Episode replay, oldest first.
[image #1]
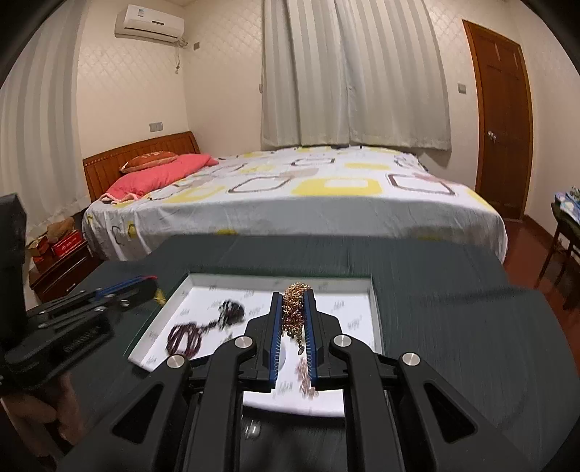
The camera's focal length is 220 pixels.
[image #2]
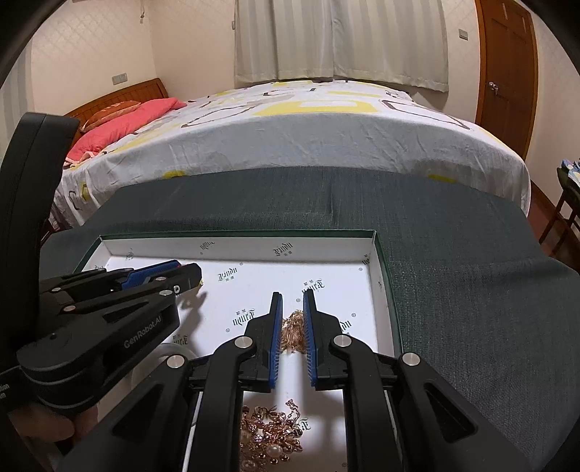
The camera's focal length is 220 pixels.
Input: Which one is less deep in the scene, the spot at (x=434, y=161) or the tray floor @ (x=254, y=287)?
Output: tray floor @ (x=254, y=287)
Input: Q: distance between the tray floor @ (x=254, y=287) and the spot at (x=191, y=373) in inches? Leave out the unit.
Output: 4.6
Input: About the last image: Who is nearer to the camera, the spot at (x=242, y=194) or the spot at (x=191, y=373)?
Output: spot at (x=191, y=373)
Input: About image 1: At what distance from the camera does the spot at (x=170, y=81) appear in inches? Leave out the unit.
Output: 62.0
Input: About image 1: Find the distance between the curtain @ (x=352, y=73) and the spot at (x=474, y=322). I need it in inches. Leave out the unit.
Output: 74.6
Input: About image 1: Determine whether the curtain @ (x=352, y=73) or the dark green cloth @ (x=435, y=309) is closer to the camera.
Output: dark green cloth
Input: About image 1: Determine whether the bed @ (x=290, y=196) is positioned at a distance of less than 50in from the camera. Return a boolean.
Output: True
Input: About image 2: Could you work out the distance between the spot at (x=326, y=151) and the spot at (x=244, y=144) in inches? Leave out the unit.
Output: 6.2
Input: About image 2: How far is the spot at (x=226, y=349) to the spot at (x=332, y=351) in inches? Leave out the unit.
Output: 1.6
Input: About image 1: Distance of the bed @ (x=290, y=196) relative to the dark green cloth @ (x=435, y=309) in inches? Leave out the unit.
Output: 17.5
